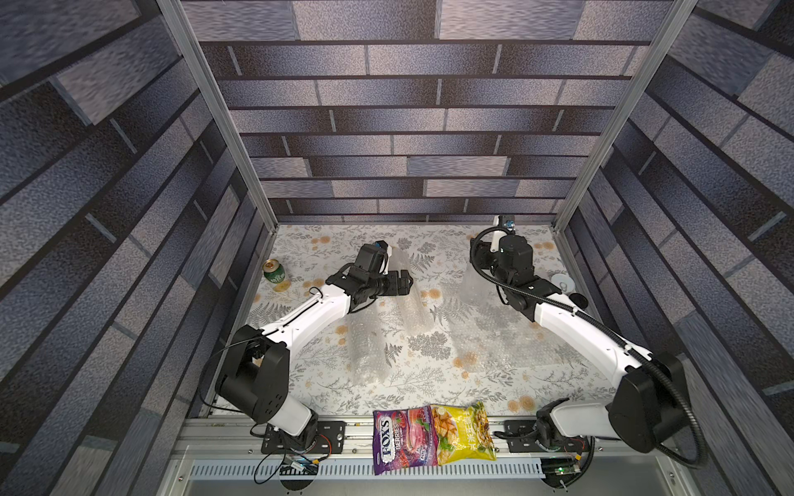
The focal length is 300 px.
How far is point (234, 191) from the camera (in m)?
1.009
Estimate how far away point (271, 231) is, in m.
1.268
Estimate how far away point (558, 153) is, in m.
1.039
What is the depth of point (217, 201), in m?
0.910
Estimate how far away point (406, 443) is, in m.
0.721
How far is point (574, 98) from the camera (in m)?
0.894
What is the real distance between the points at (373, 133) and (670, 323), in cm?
98.1
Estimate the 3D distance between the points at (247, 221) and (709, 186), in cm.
130.9
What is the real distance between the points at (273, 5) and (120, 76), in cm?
37.3
